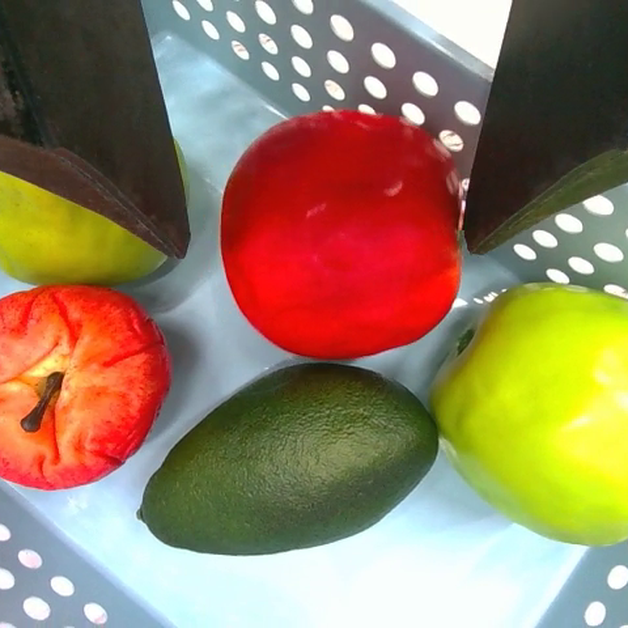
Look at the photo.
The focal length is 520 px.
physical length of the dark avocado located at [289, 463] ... 8 cm
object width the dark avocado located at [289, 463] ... 6 cm
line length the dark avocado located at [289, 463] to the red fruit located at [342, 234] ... 7 cm
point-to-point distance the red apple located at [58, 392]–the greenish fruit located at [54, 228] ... 5 cm
